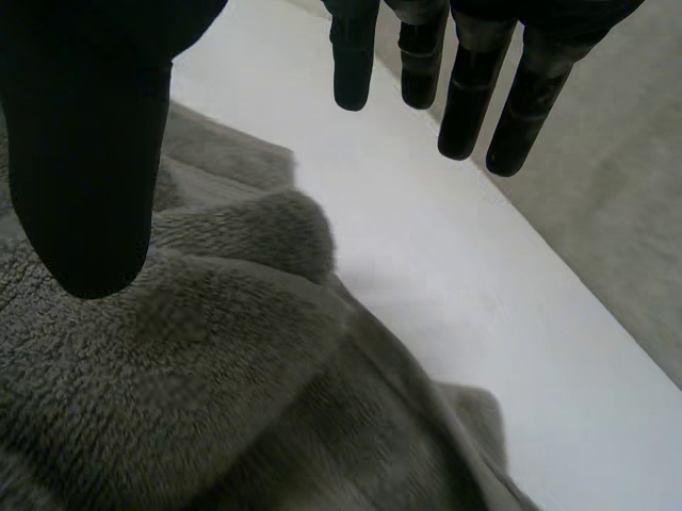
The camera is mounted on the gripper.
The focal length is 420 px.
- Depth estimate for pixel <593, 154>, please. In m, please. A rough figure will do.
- 0.53 m
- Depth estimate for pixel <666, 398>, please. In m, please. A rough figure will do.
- 0.43 m
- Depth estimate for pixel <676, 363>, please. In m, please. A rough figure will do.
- 0.47 m
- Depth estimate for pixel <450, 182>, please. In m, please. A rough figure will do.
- 0.58 m
